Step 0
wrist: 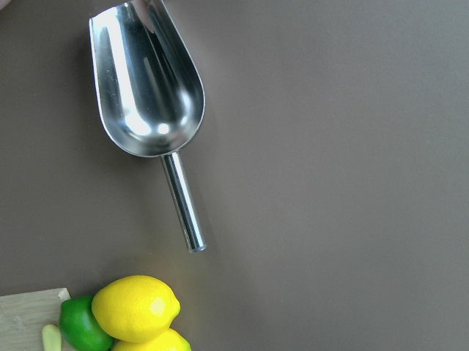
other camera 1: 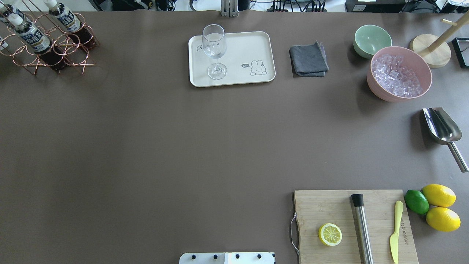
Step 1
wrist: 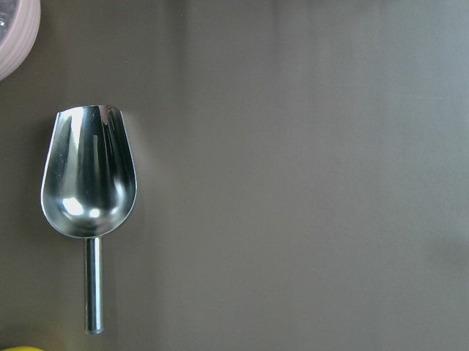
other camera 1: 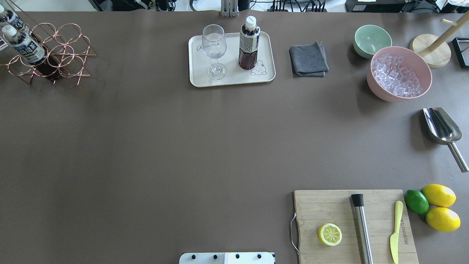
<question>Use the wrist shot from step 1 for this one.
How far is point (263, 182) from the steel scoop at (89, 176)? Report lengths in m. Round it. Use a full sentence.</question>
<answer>A string stretched from point (263, 182) to the steel scoop at (89, 176) would measure 0.20 metres.</answer>
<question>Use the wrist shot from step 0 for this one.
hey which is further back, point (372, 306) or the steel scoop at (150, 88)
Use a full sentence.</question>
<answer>Of point (372, 306) and the steel scoop at (150, 88), the one farther from the camera is point (372, 306).</answer>
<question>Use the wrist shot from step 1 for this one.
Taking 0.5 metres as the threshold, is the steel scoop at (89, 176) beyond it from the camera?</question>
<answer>No</answer>
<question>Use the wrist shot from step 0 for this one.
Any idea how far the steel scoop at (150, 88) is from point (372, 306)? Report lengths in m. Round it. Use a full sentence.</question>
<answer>Taking depth into account, the steel scoop at (150, 88) and point (372, 306) are 0.34 metres apart.</answer>
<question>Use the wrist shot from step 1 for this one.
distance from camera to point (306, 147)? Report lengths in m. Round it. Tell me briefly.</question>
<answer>Looking through the camera, point (306, 147) is about 0.40 metres away.</answer>
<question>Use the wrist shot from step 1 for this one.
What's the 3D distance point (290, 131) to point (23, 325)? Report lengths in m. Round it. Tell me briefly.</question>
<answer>The Euclidean distance from point (290, 131) to point (23, 325) measures 0.38 metres.</answer>
